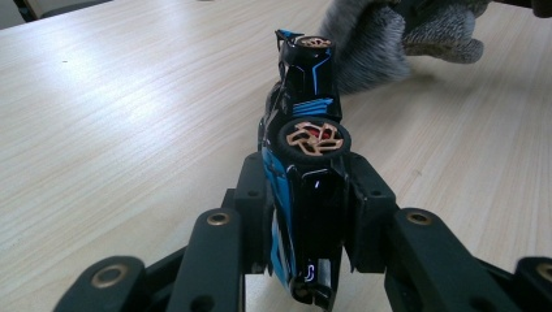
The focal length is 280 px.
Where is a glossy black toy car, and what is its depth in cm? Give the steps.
Position in the image: (303, 137)
Opposite edges: (264, 169), (348, 169)
Apparent size = 348 - 264 = 84 px
True size: about 2.5 cm
Distance from the camera = focal length * true size / apparent size = 280 * 2.5 / 84 = 8.3 cm
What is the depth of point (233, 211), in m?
0.073
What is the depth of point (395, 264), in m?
0.068
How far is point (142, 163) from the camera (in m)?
0.184
